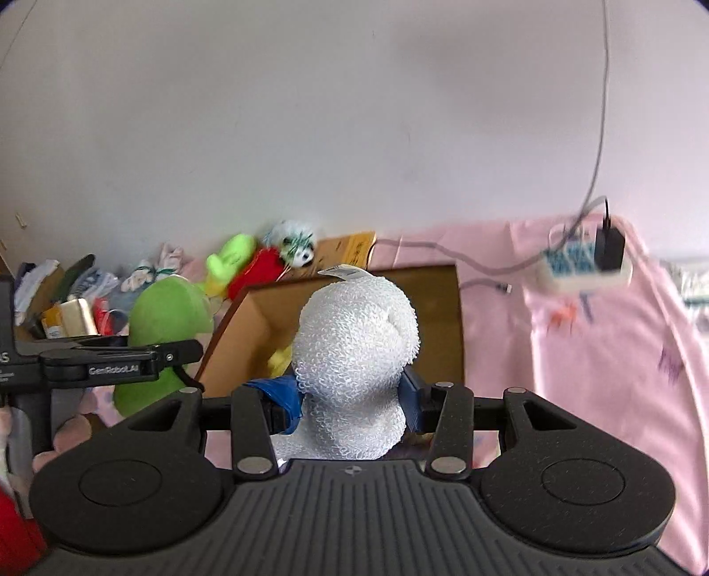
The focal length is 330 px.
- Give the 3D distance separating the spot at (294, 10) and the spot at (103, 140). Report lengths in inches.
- My estimate is 24.9 inches.
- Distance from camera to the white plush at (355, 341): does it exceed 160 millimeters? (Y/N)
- N
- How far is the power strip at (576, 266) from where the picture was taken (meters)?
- Somewhere near 0.427 meters.
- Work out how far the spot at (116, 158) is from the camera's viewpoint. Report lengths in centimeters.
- Depth: 67.9 centimeters.
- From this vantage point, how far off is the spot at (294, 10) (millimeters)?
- The depth is 423 millimeters.
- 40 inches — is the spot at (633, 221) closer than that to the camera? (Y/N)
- Y
